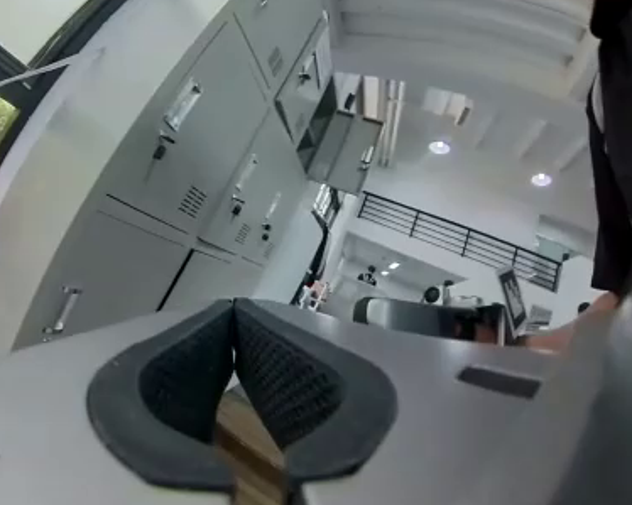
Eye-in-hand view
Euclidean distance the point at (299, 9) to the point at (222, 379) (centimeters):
90
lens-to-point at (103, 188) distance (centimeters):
30
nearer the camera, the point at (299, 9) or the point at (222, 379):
point at (222, 379)
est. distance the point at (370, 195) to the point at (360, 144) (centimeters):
580
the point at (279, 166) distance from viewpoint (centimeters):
86
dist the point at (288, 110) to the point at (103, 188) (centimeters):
62
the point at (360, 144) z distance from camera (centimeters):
120
